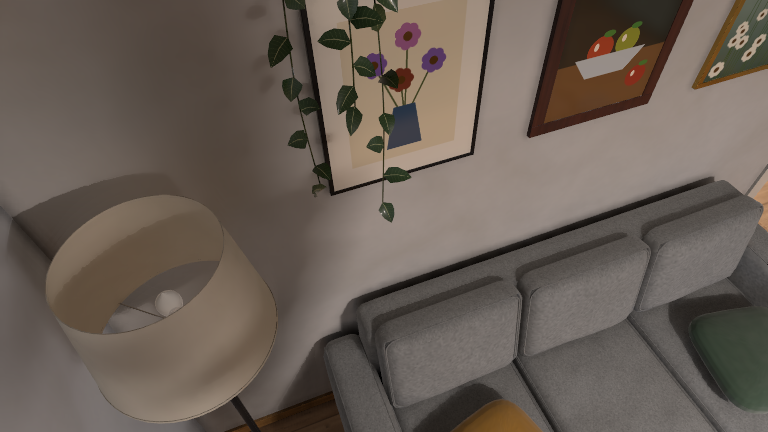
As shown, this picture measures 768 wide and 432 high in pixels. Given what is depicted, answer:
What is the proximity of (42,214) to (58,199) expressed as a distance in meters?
0.053

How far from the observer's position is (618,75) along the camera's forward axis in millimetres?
1387

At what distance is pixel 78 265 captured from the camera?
37.00 inches

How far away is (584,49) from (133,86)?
1.057 metres

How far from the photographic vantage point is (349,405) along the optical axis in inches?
64.04

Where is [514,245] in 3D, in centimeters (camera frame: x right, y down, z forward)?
(49.5, 11.2, 187.8)

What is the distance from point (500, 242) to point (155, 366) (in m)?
1.296

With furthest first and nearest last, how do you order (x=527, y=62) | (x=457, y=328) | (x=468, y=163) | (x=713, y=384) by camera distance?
(x=713, y=384), (x=457, y=328), (x=468, y=163), (x=527, y=62)

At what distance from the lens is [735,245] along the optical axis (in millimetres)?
1879

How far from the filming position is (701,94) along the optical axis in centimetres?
162.2

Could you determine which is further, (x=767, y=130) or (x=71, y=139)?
(x=767, y=130)

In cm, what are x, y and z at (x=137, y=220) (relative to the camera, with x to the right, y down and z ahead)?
(-49.8, 0.9, 100.1)

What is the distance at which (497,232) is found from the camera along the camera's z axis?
176.8cm

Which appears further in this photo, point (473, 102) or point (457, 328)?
point (457, 328)

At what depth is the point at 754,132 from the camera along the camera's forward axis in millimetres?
1934

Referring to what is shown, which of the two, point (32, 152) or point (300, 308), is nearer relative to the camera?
point (32, 152)

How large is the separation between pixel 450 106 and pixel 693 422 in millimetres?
1411

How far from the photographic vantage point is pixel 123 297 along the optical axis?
111.6cm

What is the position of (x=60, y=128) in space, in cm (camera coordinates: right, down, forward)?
(-61.3, -16.6, 93.8)

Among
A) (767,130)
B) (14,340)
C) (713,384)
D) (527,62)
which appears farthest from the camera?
(767,130)

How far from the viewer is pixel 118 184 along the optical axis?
106.9cm

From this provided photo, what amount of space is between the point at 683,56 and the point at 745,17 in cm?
18.4

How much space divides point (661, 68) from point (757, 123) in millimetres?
782
